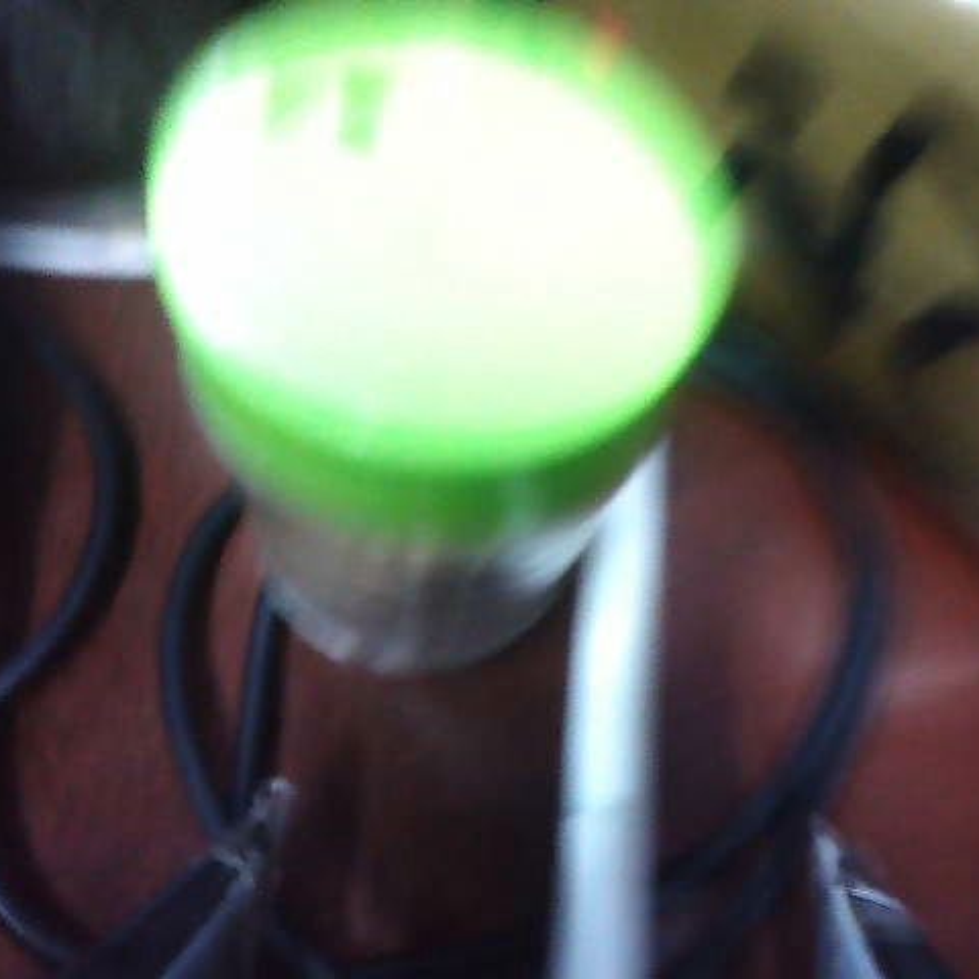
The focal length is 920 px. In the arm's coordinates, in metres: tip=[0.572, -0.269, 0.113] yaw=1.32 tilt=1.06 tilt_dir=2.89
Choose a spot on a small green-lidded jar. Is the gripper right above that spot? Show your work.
Small green-lidded jar: pixel (439, 268)
Where the gripper would land: (553, 908)
Gap right in the image ≈ -0.009 m
Gap up in the image ≈ 0.039 m
Image right, in the arm's axes = (cos(yaw), sin(yaw)) = (cos(1.32), sin(1.32)) = (0.248, 0.969)
Image up, in the arm's axes = (-sin(yaw), cos(yaw)) = (-0.969, 0.248)
Move = gap right × image right + gap up × image up = -0.009 × (0.248, 0.969) + 0.039 × (-0.969, 0.248) = (-0.040, 0.001) m
New position = tip + move = (0.572, -0.269) + (-0.040, 0.001) = (0.532, -0.268) m
Distance to move = √((-0.040)² + 0.001²) = 0.040 m
Lined up (within 0.02 m)? 0.040 ≥ 0.02, so no
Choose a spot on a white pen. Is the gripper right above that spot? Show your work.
White pen: pixel (612, 714)
Where the gripper would land: (553, 908)
Gap right in the image ≈ 0.007 m
Gap up in the image ≈ 0.025 m
Image right, in the arm's axes = (cos(yaw), sin(yaw)) = (cos(1.32), sin(1.32)) = (0.248, 0.969)
Image up, in the arm's axes = (-sin(yaw), cos(yaw)) = (-0.969, 0.248)
Move = gap right × image right + gap up × image up = 0.007 × (0.248, 0.969) + 0.025 × (-0.969, 0.248) = (-0.022, 0.013) m
New position = tip + move = (0.572, -0.269) + (-0.022, 0.013) = (0.550, -0.256) m
Distance to move = √((-0.022)² + 0.013²) = 0.026 m
Lined up (within 0.02 m)? 0.026 ≥ 0.02, so no
